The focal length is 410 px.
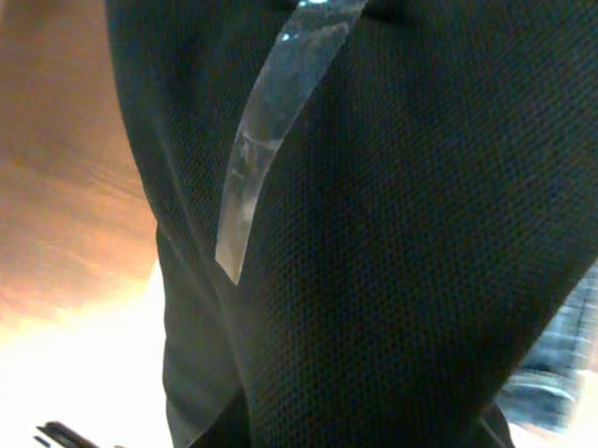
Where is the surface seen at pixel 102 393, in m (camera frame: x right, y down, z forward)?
(-0.252, 0.219, 0.536)

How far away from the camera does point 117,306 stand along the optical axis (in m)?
0.539

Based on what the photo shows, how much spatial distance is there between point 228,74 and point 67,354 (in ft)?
1.992

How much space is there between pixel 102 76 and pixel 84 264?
268 millimetres

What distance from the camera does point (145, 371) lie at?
0.510 metres

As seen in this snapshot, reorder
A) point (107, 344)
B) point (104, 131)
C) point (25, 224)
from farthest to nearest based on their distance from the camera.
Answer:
point (25, 224)
point (104, 131)
point (107, 344)

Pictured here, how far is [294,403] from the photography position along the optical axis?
6.3 cm

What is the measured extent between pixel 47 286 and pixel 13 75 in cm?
35.8

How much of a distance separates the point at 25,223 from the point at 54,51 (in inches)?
10.55

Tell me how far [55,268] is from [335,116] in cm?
63.3

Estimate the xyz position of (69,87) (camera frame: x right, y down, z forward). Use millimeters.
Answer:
(-341, -203, 620)

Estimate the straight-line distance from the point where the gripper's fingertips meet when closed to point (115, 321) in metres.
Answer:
0.514

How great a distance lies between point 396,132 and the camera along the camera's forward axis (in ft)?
0.229

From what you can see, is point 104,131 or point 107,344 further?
point 104,131

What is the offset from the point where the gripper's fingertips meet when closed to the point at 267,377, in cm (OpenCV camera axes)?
(-1.1, -0.9, -2.8)

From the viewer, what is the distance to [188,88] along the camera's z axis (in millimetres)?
86

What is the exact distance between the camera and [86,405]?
0.545m

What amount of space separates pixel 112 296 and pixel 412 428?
55.3 centimetres

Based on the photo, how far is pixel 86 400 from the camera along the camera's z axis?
546 millimetres

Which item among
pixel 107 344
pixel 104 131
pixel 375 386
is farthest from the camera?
pixel 104 131

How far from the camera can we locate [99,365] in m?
0.543

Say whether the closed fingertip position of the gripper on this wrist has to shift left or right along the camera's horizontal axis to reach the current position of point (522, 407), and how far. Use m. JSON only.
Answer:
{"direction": "right", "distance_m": 0.149}

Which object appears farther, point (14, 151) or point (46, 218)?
point (14, 151)

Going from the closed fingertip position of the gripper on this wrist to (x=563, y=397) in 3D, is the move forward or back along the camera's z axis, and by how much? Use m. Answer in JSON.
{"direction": "forward", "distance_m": 0.167}

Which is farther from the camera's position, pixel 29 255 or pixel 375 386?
pixel 29 255

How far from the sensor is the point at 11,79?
68.1 centimetres

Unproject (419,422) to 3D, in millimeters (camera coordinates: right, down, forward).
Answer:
(18, 30, 60)
